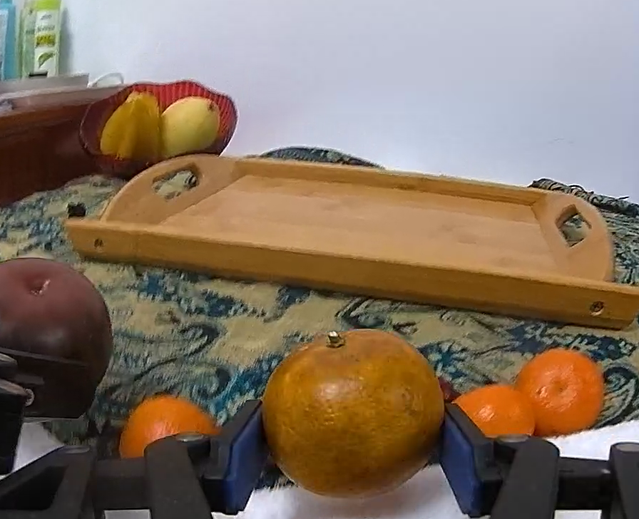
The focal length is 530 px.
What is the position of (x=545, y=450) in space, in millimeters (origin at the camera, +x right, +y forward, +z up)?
(42, 88, -35)

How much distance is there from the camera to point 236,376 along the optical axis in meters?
0.245

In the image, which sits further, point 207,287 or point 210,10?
point 210,10

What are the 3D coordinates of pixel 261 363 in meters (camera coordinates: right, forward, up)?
(-0.028, 0.253, -0.050)

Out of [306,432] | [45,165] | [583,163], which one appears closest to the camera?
[306,432]

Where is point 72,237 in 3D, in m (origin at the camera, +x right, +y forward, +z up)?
(-0.177, 0.352, 0.017)

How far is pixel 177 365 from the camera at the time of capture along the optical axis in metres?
0.253

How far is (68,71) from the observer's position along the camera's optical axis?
0.933m

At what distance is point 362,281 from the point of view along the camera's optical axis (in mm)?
309

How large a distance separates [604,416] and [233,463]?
18.6cm

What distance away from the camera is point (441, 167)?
823mm

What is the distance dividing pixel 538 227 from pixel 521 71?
0.423 metres

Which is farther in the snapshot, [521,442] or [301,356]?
[301,356]

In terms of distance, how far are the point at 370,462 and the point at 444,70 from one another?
764mm

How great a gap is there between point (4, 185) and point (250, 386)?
55.2 cm

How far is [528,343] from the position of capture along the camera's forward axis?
269 millimetres

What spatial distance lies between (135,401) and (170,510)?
0.172 meters

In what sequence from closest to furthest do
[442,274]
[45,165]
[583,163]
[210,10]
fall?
[442,274], [45,165], [583,163], [210,10]

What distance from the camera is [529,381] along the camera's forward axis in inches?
8.13

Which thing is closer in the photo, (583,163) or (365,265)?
(365,265)

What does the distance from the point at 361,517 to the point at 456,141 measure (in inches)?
28.75

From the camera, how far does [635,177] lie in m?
0.745

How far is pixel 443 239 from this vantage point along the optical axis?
38.6cm
